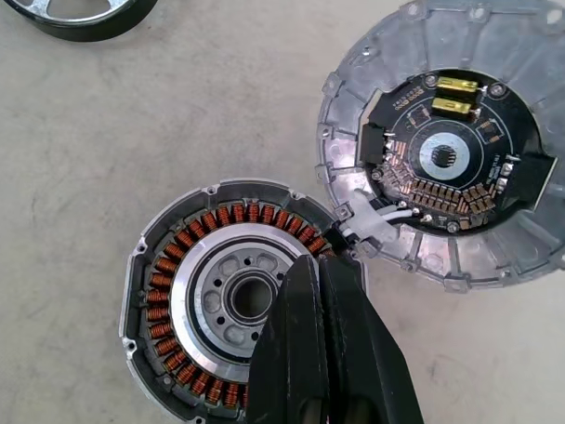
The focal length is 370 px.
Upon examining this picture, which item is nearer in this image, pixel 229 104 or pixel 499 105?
pixel 499 105

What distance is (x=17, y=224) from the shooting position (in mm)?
168

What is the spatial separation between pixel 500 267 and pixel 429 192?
0.03 metres

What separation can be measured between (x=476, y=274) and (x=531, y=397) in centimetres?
11.3

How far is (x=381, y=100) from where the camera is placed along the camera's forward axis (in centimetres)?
13.1

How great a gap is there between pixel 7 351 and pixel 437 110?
193 millimetres

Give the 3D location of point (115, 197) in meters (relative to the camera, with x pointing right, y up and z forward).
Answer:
(-0.084, 0.007, 0.181)

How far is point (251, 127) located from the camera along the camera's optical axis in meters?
0.21

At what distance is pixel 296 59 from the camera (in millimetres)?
225

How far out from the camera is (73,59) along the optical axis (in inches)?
7.97

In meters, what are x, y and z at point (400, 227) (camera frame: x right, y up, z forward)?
(0.045, -0.006, 0.140)

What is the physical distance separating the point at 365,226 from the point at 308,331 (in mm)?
84

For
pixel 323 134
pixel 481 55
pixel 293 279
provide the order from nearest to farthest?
pixel 293 279 → pixel 481 55 → pixel 323 134

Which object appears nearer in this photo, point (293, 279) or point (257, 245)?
point (293, 279)

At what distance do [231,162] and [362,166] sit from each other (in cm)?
8.1

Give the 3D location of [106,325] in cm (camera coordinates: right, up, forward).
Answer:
(-7.8, -5.1, 15.9)

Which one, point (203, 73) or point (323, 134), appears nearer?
point (323, 134)

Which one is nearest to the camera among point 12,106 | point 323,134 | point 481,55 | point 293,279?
point 293,279

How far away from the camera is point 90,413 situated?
14.6 cm

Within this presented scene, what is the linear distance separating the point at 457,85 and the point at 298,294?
8.6 centimetres

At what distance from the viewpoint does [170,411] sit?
13.0 cm

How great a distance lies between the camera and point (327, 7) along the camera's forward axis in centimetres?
23.9

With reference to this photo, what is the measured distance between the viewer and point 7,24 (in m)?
0.20
